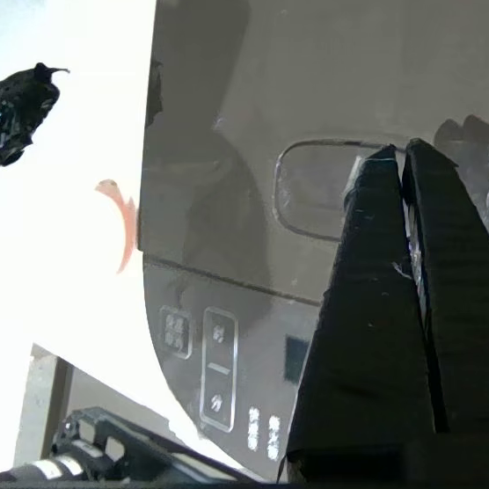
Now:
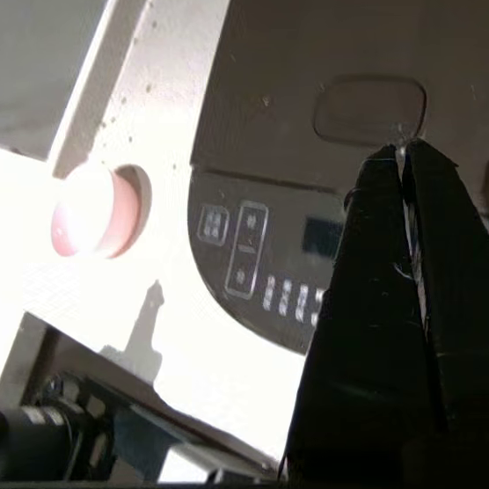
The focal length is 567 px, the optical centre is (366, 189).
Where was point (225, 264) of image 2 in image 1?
[196, 385]
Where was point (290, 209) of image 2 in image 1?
[264, 323]
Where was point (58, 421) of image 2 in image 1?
[75, 470]
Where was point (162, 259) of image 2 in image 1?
hidden
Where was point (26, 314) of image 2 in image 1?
[33, 344]
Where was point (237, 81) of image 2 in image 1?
[176, 140]
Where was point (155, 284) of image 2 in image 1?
hidden
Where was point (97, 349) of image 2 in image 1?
[107, 383]
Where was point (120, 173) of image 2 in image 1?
[99, 190]
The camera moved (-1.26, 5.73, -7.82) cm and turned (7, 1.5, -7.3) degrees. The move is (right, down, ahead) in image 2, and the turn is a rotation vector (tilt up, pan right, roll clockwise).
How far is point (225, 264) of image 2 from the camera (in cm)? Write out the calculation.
Match in image 1: (196, 385)
Lens distortion: small
With the camera's turn undone = (196, 385) rotated by (-7, -1.5, 7.3) degrees = (141, 442)
Parallax in y = 442 - 264 = 178 px
Pixels from centre = 442 - 189 = 253 px
Depth = (focal length * move down - pixels from centre * move ahead) / parallax = (567 * 5.73 - 253 * (-7.82)) / 178 = (3248.91 - (-1978.46)) / 178 = 5227.37 / 178 = 29.4 cm
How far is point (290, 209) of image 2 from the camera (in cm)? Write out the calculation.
Match in image 1: (264, 323)
Lens distortion: small
With the camera's turn undone = (264, 323) rotated by (-7, -1.5, 7.3) degrees = (223, 384)
Parallax in y = 384 - 209 = 175 px
Pixels from centre = 384 - 189 = 195 px
Depth = (focal length * move down - pixels from centre * move ahead) / parallax = (567 * 5.73 - 195 * (-7.82)) / 175 = (3248.91 - (-1524.9)) / 175 = 4773.81 / 175 = 27.3 cm
